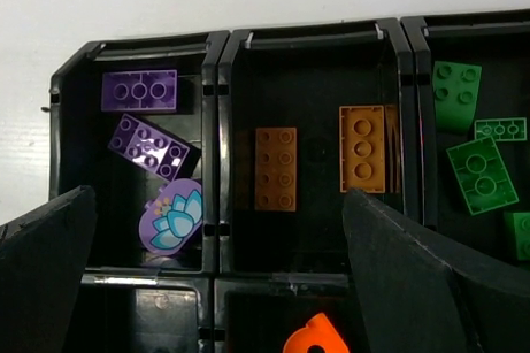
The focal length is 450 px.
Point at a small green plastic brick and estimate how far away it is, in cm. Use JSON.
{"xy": [485, 184], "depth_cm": 30.4}
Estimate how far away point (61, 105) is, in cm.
31.8
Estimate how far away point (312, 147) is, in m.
0.350
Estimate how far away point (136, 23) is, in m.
0.394
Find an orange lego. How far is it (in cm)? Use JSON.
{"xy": [274, 143], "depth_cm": 34.7}
